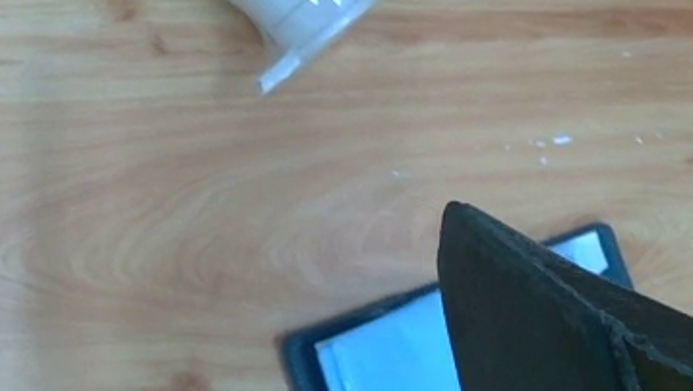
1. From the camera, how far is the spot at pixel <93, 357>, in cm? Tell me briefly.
Approximately 33.1 centimetres.
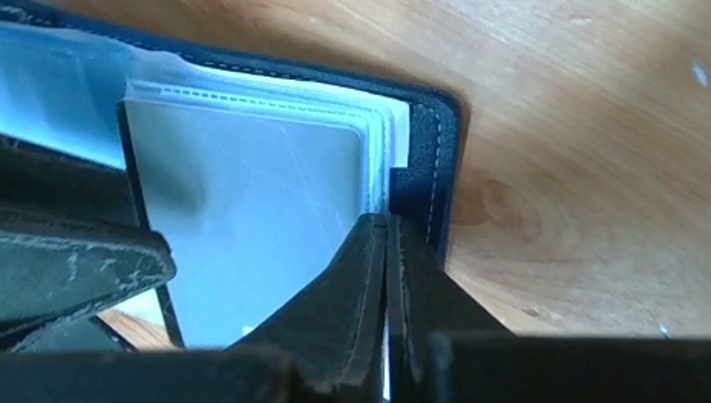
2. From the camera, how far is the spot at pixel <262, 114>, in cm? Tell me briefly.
Approximately 13.7 centimetres.
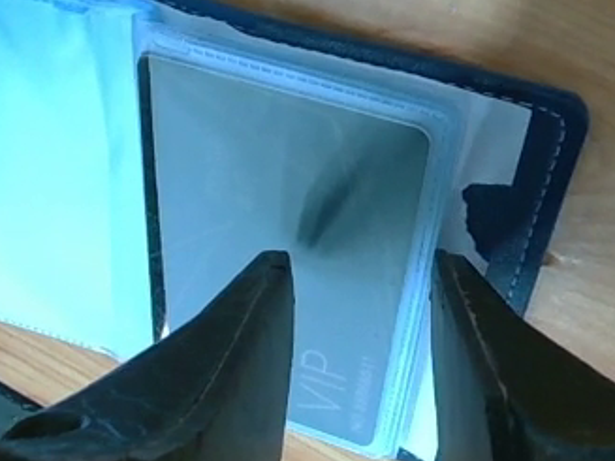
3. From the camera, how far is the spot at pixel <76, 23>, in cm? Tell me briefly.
Approximately 15.2 centimetres.
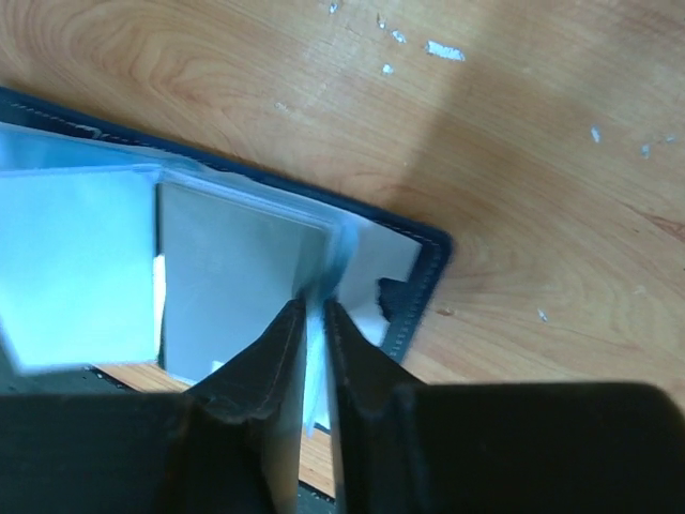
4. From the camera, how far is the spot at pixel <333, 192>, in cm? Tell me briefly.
Approximately 13.2 centimetres.
